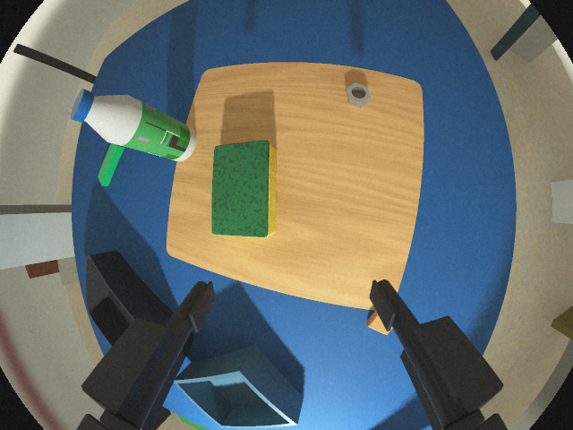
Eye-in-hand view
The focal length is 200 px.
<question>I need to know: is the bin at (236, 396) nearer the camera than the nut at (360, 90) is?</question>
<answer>Nope.</answer>
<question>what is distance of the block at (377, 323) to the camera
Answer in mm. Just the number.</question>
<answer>195</answer>
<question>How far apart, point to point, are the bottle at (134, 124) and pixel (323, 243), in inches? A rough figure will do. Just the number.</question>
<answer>9</answer>
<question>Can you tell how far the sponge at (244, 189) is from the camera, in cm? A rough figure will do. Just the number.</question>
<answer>20</answer>
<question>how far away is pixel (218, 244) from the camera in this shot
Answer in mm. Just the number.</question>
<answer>246</answer>
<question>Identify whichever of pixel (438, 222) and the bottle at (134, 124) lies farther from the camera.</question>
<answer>pixel (438, 222)</answer>
